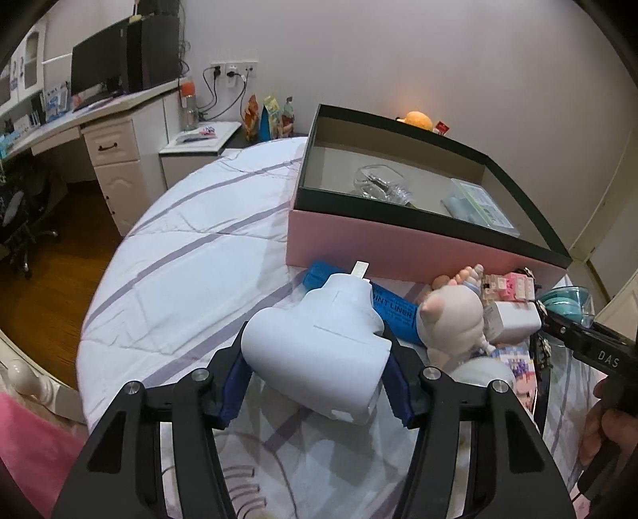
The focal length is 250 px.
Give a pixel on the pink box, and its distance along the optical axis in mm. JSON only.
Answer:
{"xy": [399, 248], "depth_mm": 146}

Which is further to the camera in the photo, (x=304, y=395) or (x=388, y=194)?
(x=388, y=194)

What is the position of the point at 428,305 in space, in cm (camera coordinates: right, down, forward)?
(5.6, 2.0, 10.8)

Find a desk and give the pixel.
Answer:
(112, 132)

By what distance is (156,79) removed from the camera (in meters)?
0.669

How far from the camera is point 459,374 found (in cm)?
9.0

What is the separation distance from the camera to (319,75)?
935 mm

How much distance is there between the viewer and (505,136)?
1.040 metres

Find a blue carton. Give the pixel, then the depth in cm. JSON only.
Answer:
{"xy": [391, 308], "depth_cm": 13.7}

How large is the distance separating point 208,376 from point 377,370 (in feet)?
0.183

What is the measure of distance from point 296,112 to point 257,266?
1.201 meters

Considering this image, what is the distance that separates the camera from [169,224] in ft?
0.561

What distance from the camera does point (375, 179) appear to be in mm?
225

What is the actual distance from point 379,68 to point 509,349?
128.4 centimetres

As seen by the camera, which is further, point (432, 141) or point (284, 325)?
point (432, 141)

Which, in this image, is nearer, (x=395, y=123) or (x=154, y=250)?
(x=154, y=250)

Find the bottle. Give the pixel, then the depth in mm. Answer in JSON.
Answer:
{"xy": [379, 186], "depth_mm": 216}

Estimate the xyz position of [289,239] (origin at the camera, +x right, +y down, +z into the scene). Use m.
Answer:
(-0.014, -0.014, 0.148)

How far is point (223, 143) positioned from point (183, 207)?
35.19 inches

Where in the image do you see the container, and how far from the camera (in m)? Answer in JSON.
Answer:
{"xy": [479, 202], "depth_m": 0.206}

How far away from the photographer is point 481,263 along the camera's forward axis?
0.149 m

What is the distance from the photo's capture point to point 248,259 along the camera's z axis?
0.524ft
